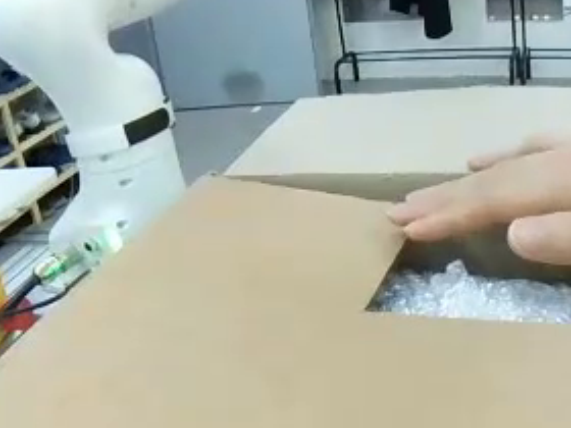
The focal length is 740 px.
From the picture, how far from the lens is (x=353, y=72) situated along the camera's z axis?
4188mm

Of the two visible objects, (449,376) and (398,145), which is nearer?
(449,376)

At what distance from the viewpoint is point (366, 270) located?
0.276 m

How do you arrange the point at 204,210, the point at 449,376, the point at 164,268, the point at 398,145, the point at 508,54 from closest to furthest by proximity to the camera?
the point at 449,376
the point at 164,268
the point at 204,210
the point at 398,145
the point at 508,54

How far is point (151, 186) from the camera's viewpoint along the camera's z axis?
0.775 metres

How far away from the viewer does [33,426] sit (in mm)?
222

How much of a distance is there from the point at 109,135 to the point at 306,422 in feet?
1.907

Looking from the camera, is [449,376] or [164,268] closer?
[449,376]

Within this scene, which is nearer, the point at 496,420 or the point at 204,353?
the point at 496,420

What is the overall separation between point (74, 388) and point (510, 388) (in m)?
0.143

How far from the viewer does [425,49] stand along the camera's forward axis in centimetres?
403.5

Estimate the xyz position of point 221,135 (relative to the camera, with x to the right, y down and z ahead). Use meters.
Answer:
(-0.328, -0.396, 3.661)

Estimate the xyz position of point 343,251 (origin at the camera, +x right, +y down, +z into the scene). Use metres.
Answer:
(0.023, 0.015, 0.293)

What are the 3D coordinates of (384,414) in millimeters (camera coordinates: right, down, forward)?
(27, 56, 196)

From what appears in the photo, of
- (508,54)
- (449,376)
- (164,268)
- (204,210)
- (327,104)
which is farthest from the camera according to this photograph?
(508,54)

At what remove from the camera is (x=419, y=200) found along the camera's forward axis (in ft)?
1.035

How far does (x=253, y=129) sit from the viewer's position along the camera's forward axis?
366.9 cm

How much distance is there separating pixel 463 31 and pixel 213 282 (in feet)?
12.785

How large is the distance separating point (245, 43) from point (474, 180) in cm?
379.6

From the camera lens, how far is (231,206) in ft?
1.170

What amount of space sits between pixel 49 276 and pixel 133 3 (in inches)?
11.86

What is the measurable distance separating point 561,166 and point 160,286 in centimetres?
16.6

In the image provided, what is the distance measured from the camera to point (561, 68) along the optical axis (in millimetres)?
3769
